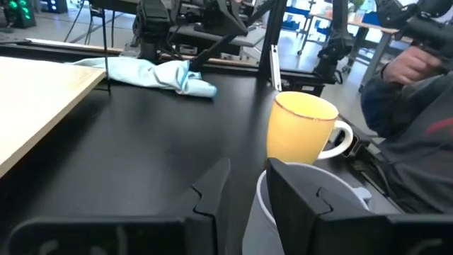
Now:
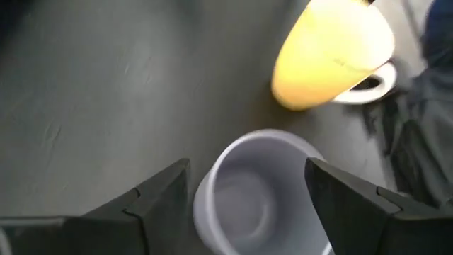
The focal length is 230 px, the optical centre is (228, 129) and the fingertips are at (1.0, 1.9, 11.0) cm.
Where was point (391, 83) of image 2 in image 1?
[351, 133]
